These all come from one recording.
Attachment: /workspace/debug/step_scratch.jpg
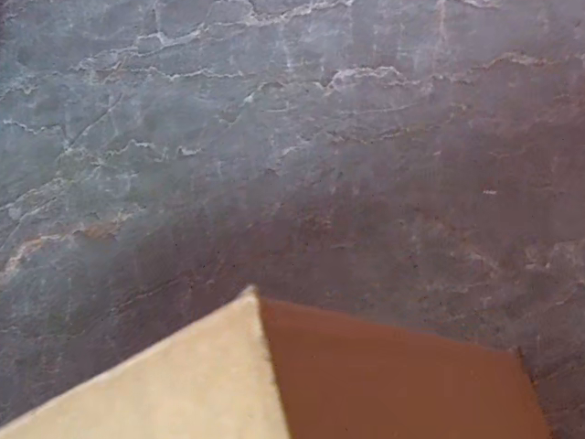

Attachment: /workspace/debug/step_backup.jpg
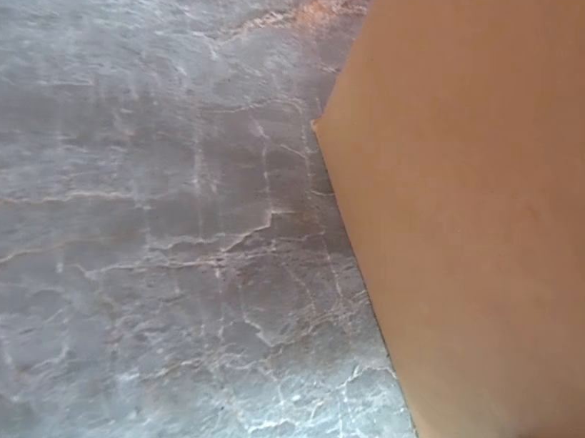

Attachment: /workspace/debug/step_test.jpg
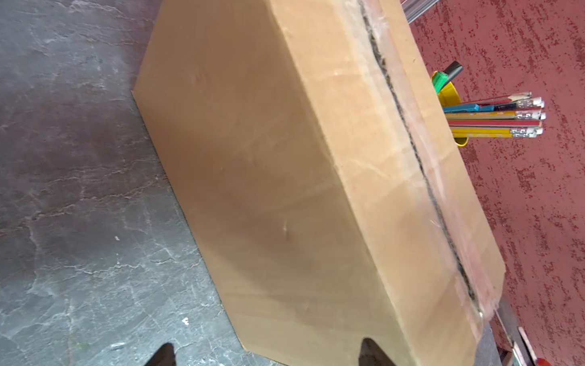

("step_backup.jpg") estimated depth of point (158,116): 6.9 in.
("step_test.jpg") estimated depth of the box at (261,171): 5.3 in.
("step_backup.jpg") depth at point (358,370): 6.8 in.
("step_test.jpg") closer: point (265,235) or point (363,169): Point (363,169).
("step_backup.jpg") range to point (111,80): 6.9 in.
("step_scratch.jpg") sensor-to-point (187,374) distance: 5.2 in.
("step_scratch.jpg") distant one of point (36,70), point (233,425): Point (36,70).
